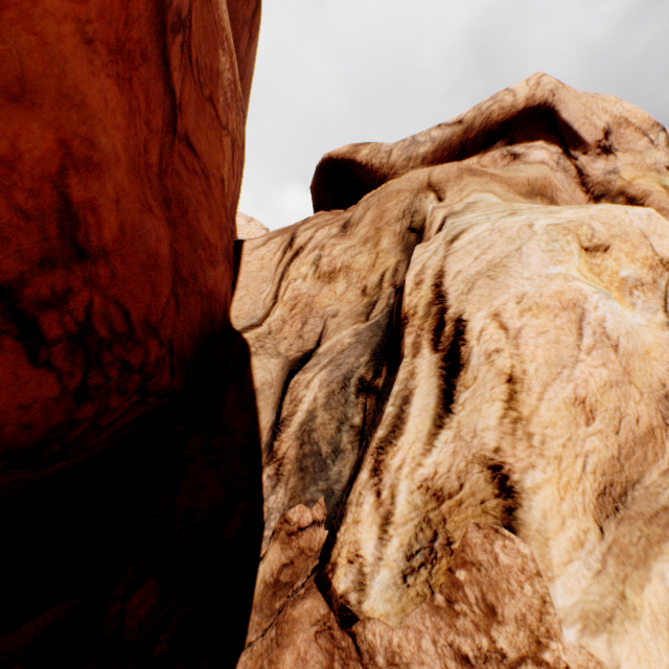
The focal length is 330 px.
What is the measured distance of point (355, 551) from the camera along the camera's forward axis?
9.14 feet

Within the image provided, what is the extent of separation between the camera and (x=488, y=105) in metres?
8.27

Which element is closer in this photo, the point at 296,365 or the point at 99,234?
the point at 99,234

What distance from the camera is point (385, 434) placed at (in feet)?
10.3

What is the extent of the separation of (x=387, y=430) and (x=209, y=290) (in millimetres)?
3438

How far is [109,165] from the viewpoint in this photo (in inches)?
98.0

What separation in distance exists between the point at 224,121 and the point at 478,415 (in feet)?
17.5

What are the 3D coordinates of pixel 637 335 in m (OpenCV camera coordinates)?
(3.37, 0.01, 3.72)

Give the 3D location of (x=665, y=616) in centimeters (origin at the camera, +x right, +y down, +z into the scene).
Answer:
(223, 189, 225)

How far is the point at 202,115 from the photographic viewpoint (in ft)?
14.8

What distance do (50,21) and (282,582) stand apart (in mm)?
4866

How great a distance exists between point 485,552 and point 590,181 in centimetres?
907

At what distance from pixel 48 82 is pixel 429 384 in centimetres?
338

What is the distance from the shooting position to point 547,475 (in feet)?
8.49

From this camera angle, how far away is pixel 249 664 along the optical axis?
291cm

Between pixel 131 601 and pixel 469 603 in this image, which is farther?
pixel 131 601

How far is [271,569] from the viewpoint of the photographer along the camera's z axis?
3818 mm

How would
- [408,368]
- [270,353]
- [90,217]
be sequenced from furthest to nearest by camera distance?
[270,353]
[408,368]
[90,217]

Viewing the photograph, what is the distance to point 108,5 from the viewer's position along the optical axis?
1.95 metres

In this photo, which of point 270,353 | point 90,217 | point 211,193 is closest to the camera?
point 90,217

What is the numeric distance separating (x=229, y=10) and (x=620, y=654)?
34.2ft

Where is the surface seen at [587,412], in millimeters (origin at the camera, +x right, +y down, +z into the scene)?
(2185, 671, 2883)

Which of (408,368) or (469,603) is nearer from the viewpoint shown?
(469,603)
